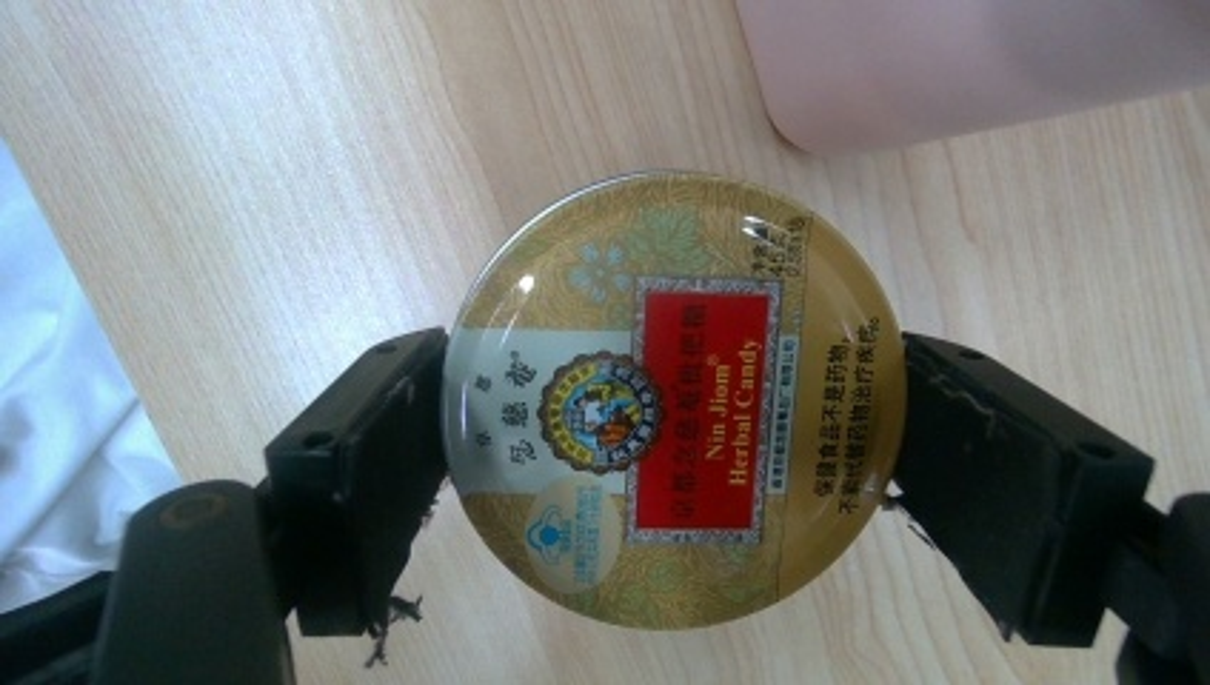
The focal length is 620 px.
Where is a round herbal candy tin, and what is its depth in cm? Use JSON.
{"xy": [677, 386], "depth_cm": 8.1}
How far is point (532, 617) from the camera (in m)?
0.20
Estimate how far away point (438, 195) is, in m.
0.18
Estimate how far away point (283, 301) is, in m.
0.18
